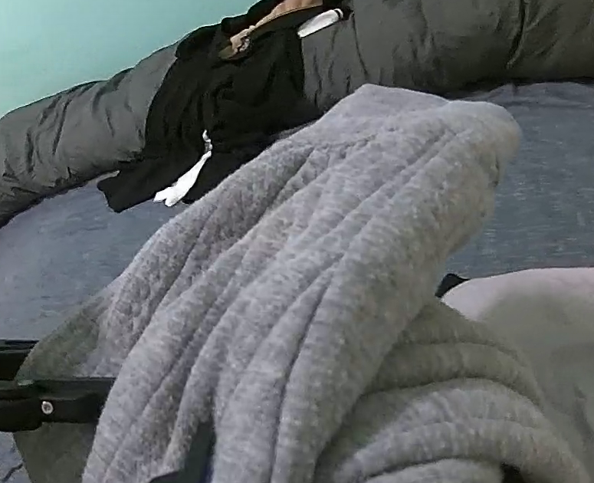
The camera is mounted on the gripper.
Please compare the spot at pixel column 24, row 134 and the spot at pixel column 306, row 403 and say which is nearer to the camera.
the spot at pixel column 306, row 403
how much further back is the spot at pixel column 128, row 1 compared to the spot at pixel column 346, row 468
Say it as you would aloud.
one hundred five centimetres
Please report the distance between the lens and the spot at pixel column 80, row 49. Say it as you would aloud.
one hundred twenty-five centimetres
What is the Euclidean distance between the spot at pixel column 24, row 134 and the spot at pixel column 306, row 403? Say it as you would aloud.
one hundred thirty-seven centimetres
